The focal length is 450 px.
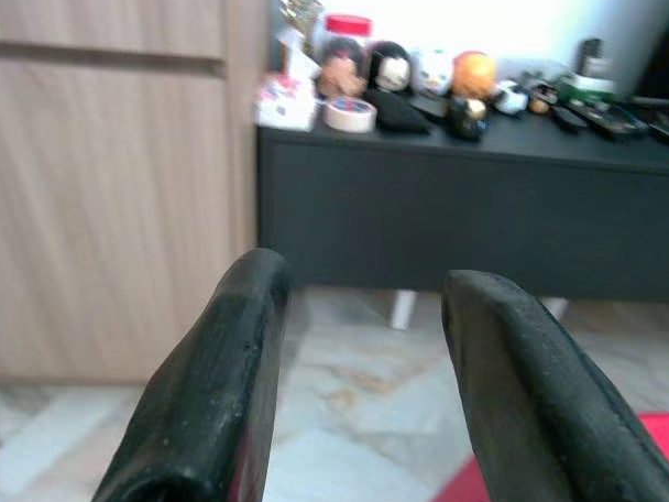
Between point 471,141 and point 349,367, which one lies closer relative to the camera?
point 471,141

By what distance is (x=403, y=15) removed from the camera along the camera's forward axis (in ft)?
3.435

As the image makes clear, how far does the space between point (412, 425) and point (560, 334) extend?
0.989 meters

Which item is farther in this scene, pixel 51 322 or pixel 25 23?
pixel 51 322

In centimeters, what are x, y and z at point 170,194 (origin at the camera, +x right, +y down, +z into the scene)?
(-23.4, -8.1, 64.1)

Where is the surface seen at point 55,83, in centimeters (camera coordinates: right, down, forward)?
(-33.8, -20.3, 54.3)

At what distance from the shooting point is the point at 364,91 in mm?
937

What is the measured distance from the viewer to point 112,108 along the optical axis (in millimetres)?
565

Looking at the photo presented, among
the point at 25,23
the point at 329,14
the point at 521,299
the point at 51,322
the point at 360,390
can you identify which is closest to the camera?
the point at 521,299

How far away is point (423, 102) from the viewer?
0.940 m

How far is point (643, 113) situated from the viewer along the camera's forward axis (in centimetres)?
106.2

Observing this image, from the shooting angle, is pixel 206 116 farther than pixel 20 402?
No

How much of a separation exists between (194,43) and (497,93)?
0.738 meters

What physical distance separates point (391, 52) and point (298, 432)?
33.57 inches

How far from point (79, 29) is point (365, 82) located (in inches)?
24.53

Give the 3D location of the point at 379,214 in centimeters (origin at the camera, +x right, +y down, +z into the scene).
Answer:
(8.7, -7.2, 88.3)

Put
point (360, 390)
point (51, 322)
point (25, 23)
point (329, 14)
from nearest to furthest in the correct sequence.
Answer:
point (25, 23)
point (51, 322)
point (329, 14)
point (360, 390)

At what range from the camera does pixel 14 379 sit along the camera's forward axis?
876 millimetres

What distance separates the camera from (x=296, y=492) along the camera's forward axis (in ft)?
2.741

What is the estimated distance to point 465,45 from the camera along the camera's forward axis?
1.095m

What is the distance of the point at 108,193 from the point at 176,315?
0.250 meters

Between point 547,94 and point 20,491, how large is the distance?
1.336m

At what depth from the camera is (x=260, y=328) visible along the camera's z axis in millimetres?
68
